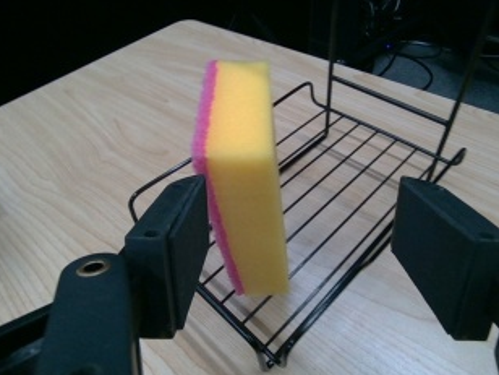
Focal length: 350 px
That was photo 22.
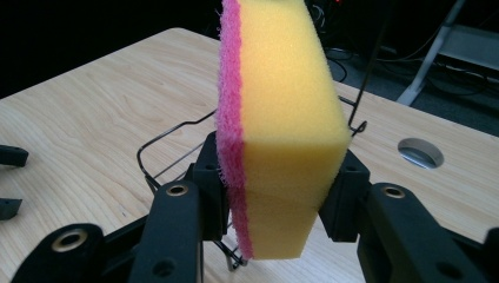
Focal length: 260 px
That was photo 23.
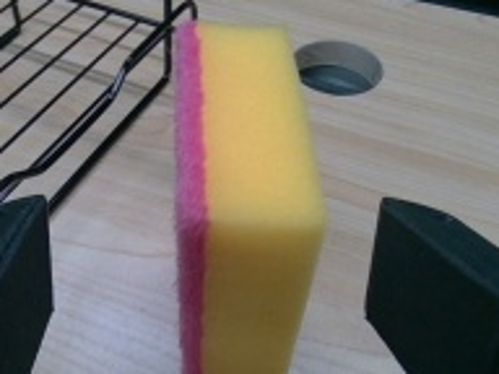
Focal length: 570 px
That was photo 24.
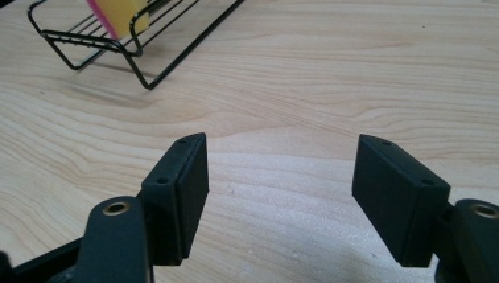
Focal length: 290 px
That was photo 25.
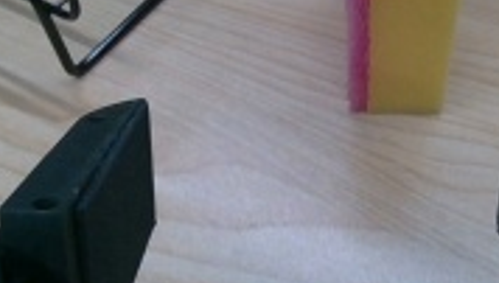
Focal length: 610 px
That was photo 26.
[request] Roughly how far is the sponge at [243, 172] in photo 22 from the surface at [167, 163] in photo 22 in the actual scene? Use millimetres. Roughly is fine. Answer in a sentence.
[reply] The Euclidean distance from the sponge at [243, 172] in photo 22 to the surface at [167, 163] in photo 22 measures 234 millimetres.
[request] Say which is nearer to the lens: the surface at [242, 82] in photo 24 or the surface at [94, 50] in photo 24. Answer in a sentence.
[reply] Of the surface at [242, 82] in photo 24 and the surface at [94, 50] in photo 24, nearest the camera position is the surface at [242, 82] in photo 24.
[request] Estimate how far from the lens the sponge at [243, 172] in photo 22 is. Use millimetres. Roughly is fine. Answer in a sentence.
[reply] The sponge at [243, 172] in photo 22 is at a depth of 127 millimetres.
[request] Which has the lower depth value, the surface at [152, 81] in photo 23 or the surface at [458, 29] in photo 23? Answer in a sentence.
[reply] The nearer to the camera, of the surface at [152, 81] in photo 23 and the surface at [458, 29] in photo 23, is the surface at [152, 81] in photo 23.
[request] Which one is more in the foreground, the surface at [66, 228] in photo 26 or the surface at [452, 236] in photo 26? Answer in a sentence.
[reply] Checking the surface at [66, 228] in photo 26 against the surface at [452, 236] in photo 26, the one with less depth is the surface at [66, 228] in photo 26.
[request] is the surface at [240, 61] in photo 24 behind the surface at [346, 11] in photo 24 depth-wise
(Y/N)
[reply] N
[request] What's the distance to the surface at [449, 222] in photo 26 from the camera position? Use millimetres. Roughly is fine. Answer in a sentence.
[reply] The distance between the lens and the surface at [449, 222] in photo 26 is 181 millimetres.
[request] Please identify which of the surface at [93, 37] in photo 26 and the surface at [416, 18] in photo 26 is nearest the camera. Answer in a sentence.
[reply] Checking the surface at [93, 37] in photo 26 against the surface at [416, 18] in photo 26, the one with less depth is the surface at [416, 18] in photo 26.
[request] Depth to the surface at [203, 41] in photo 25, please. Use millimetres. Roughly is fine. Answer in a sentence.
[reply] The distance from the camera to the surface at [203, 41] in photo 25 comes out to 271 millimetres.
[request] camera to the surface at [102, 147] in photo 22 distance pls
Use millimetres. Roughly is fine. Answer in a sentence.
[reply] In camera coordinates, the surface at [102, 147] in photo 22 has a depth of 378 millimetres.
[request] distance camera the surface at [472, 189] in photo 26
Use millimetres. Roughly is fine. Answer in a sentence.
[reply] Seen from the camera, the surface at [472, 189] in photo 26 lies at a depth of 187 millimetres.
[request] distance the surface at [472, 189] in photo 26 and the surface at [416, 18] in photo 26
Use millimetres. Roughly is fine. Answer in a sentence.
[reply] Between the surface at [472, 189] in photo 26 and the surface at [416, 18] in photo 26, the distance is 57 millimetres.
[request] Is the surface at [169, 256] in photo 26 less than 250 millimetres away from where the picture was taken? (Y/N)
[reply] Y
